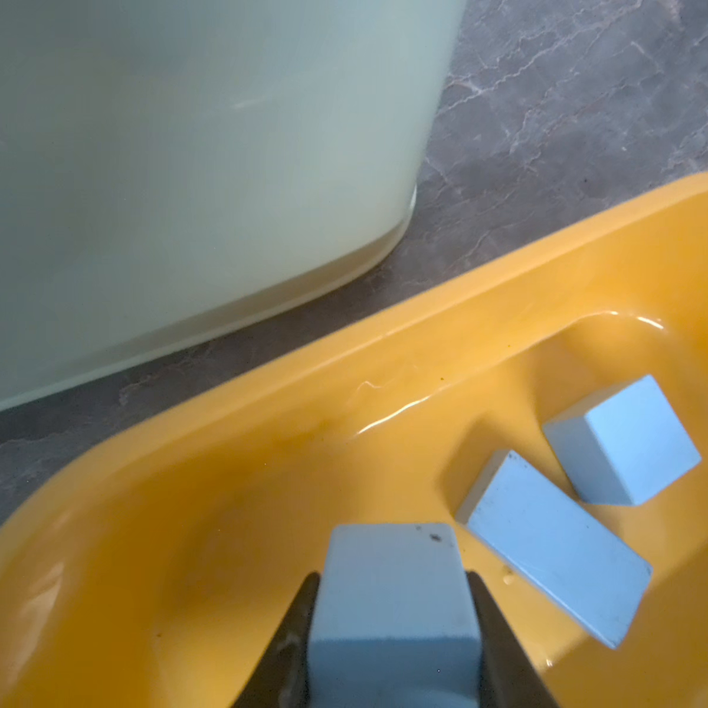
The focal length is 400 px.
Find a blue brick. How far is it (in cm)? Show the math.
Position in the image: (396, 635)
Endpoints: (313, 615), (476, 615)
Apparent span = 476 − 313 = 163 px
Actual span ≈ 2.8 cm
Distance = focal length × actual span ÷ apparent span = 400 × 2.8 ÷ 163 = 6.9 cm
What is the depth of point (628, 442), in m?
0.125
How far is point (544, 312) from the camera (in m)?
0.150
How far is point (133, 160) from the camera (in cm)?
6.4
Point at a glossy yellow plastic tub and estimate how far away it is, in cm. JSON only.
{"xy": [121, 598], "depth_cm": 10.5}
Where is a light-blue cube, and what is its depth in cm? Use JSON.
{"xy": [620, 443], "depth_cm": 12.5}
